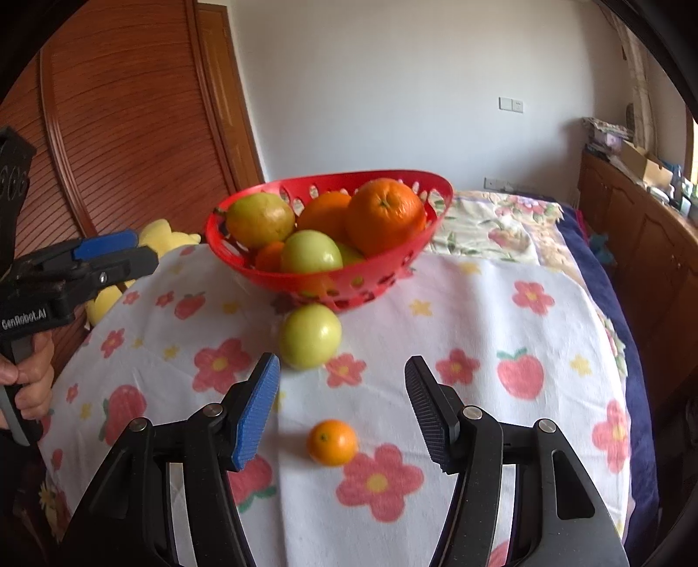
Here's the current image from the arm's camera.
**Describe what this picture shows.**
Black gripper jaws reach over a white cloth with a flower and strawberry print, where a red basket of fruit stands near a loose green fruit and a small orange one, in a room with wooden furniture.

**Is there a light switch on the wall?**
Yes, there is.

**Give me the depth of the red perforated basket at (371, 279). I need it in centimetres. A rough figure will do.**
20

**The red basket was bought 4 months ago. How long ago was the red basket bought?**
4 months ago.

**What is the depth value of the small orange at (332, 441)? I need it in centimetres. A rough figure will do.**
14

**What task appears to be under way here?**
Picking up fruit, probably to put it in the basket.

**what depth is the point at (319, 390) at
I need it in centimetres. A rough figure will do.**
20

